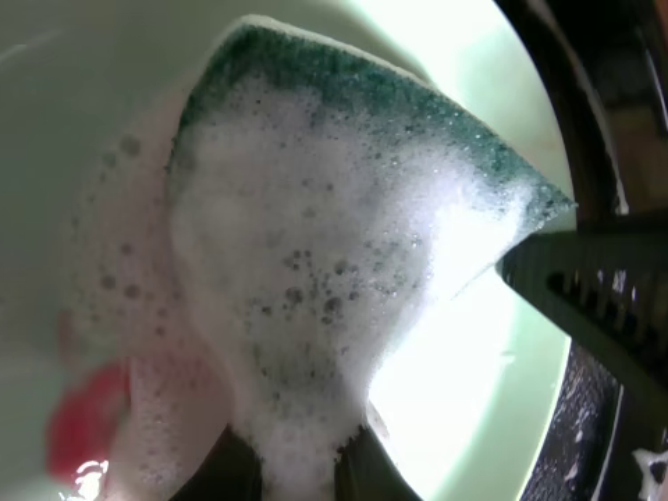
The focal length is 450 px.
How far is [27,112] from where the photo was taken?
0.083m

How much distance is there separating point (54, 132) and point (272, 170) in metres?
0.045

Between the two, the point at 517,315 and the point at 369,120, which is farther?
the point at 517,315

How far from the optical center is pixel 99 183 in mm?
91

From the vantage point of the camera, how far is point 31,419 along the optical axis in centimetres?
9.1

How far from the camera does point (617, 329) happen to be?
0.391ft

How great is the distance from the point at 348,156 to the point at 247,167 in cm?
2.0

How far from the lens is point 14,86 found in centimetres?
8.0

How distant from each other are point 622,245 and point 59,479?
0.138 m

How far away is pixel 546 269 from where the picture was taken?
129mm

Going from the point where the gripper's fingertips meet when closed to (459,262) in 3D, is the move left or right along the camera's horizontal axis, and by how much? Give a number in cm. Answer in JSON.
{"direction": "right", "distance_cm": 3.5}

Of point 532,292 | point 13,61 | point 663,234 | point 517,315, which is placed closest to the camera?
point 13,61

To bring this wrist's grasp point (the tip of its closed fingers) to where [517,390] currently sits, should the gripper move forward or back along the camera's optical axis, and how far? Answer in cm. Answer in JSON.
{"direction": "forward", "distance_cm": 8.5}

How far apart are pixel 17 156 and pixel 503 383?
0.569 feet

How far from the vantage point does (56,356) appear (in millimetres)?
92

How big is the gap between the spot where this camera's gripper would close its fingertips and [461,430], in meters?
0.101

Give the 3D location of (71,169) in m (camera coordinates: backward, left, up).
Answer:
(-0.089, 0.054, 0.017)

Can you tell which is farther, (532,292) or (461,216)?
(532,292)

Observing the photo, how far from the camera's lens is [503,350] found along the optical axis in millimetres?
179

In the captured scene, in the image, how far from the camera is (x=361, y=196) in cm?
8.8

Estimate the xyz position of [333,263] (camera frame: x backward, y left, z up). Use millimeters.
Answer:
(-88, 0, -3)

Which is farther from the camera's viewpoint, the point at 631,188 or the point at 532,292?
the point at 631,188

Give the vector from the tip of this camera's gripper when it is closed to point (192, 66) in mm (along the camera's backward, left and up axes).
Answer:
(0, 22, 74)

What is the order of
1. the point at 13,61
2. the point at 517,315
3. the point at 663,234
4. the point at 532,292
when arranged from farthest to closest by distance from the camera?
the point at 517,315, the point at 532,292, the point at 663,234, the point at 13,61

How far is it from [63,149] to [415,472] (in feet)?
0.475

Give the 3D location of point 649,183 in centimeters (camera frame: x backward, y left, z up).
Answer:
(-19.3, -12.8, 2.7)

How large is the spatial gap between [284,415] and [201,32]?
80mm
